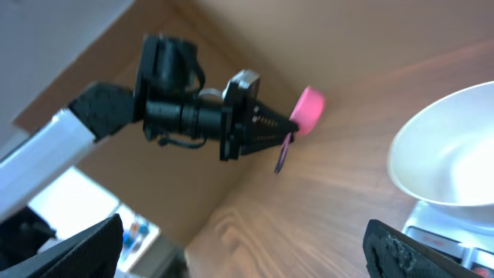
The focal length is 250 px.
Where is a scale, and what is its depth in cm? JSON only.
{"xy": [460, 239], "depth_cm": 27.6}
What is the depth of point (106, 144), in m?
0.872
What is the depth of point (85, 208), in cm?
185.1
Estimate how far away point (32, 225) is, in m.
0.368
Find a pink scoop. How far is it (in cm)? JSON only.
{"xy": [309, 107], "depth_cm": 34.6}
